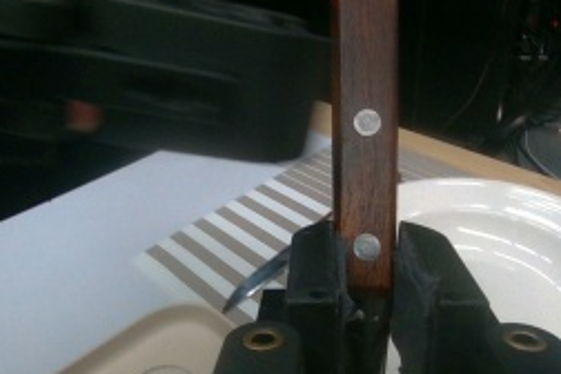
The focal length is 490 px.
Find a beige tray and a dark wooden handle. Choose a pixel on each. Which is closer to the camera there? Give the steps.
Beige tray: pixel (150, 368), depth ≈ 28.8 cm
Dark wooden handle: pixel (355, 152), depth ≈ 8.8 cm
Depths: 8.8 < 28.8
Answer: dark wooden handle
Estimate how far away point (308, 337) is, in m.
0.07
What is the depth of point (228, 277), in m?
0.35
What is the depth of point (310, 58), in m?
0.09
